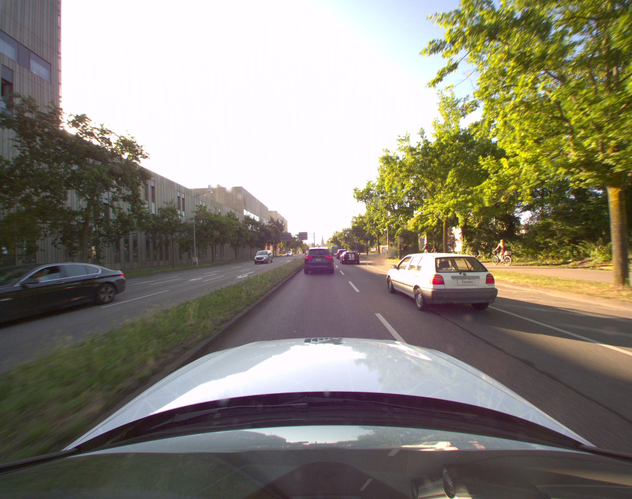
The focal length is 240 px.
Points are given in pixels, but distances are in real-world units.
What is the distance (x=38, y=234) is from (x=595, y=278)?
89.3 feet

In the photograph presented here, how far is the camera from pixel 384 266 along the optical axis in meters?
21.0

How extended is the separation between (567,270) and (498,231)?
1110 cm

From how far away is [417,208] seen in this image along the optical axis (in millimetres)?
21654

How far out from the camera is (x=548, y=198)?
52.3ft

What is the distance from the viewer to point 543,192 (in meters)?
17.5

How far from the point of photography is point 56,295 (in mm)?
6442

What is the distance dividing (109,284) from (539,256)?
908 inches

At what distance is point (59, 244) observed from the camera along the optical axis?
1901cm

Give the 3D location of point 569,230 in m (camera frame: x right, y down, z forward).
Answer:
(14.66, -1.05, 13.89)

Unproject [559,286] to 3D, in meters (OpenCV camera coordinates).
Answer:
(8.09, 1.27, 8.00)

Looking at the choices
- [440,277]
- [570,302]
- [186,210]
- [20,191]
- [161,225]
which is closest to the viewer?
[440,277]

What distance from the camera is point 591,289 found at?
722cm

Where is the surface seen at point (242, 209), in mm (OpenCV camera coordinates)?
(-23860, -11750, 72379)

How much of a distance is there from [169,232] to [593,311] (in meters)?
32.3

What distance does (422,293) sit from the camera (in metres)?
5.66

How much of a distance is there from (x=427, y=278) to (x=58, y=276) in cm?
1025

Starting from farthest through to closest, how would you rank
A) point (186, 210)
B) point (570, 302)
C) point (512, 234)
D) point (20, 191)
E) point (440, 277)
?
point (186, 210) > point (512, 234) > point (20, 191) > point (570, 302) > point (440, 277)

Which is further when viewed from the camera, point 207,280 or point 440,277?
point 207,280

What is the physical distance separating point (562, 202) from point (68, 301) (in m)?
23.9

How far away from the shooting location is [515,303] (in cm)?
637

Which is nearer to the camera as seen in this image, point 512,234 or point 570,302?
point 570,302
